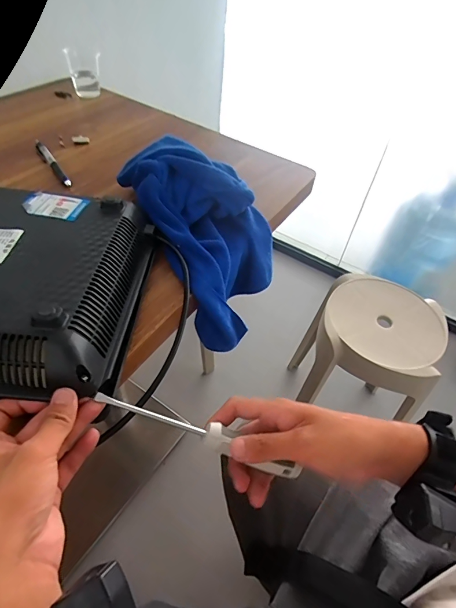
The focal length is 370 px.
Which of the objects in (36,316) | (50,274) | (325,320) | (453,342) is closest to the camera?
(36,316)

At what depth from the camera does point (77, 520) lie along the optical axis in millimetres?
975

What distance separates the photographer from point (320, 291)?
150.6cm

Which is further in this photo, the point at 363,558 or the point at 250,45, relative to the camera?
the point at 250,45

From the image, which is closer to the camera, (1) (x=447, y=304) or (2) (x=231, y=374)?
(2) (x=231, y=374)

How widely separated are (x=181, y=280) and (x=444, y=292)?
1.245m

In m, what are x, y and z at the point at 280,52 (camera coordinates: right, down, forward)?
(0.171, -0.822, 1.221)

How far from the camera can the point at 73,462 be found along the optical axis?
0.291 meters

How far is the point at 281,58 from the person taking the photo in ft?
4.029

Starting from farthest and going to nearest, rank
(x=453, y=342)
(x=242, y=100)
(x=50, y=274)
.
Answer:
(x=242, y=100)
(x=453, y=342)
(x=50, y=274)

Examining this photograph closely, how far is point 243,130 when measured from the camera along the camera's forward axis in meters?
1.557

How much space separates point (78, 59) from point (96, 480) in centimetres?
102.5

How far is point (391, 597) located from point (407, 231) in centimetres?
119.4

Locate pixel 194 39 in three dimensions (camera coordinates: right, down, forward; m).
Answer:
(-0.114, -0.886, 1.253)

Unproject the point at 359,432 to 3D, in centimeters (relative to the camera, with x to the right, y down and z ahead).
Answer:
(10.2, 10.0, 28.9)

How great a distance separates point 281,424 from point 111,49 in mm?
1298

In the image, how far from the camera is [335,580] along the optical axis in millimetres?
380

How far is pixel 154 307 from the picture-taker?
406mm

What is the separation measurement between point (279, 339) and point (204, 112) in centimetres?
93.4

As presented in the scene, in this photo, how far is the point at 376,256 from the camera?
1.427 metres

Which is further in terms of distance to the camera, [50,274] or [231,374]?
[231,374]

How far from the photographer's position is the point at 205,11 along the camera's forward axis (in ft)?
3.903

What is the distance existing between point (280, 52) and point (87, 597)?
4.715ft
